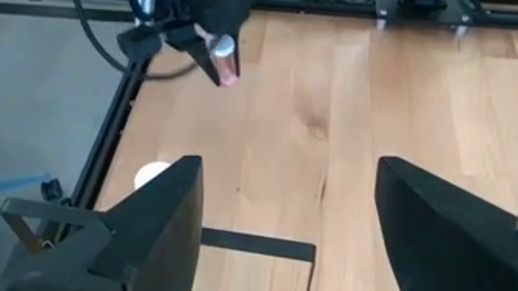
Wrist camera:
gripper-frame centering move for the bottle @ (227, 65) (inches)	1.0 left, 4.1 down
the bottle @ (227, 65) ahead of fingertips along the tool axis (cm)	43.3
